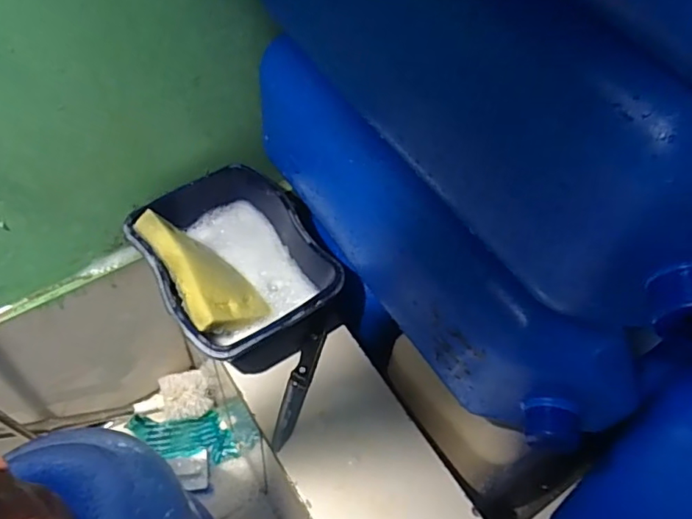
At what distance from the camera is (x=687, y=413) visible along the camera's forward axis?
0.399 metres

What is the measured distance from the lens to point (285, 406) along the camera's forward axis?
0.549 metres

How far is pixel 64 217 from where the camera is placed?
0.548 metres

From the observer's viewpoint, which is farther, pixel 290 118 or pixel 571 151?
pixel 290 118

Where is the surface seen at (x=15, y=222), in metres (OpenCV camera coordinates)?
(-0.316, -0.036, 0.513)

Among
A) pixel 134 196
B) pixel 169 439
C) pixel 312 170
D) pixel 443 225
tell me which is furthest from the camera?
pixel 169 439

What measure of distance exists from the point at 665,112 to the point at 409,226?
20.5 cm

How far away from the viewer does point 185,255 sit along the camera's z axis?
54.2cm

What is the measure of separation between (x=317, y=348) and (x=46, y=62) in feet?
1.188

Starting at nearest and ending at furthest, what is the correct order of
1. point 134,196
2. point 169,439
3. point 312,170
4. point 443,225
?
point 443,225
point 312,170
point 134,196
point 169,439

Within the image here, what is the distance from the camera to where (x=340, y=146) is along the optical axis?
459 mm

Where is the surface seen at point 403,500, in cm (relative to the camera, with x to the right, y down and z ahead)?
(5.3, 22.4, 51.5)

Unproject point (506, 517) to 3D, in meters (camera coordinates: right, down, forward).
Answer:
(0.230, 0.372, 0.808)

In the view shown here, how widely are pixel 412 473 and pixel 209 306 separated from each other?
0.822ft

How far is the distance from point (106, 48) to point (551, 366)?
0.420 m

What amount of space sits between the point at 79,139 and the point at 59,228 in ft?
0.371

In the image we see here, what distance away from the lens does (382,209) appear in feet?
1.442

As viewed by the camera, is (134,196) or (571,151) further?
(134,196)

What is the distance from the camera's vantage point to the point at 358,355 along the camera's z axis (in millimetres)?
591

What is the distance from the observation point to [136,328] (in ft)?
2.981

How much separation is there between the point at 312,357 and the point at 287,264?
0.108 m

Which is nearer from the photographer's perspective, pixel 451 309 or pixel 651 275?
pixel 651 275

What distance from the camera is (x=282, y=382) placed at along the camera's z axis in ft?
1.840
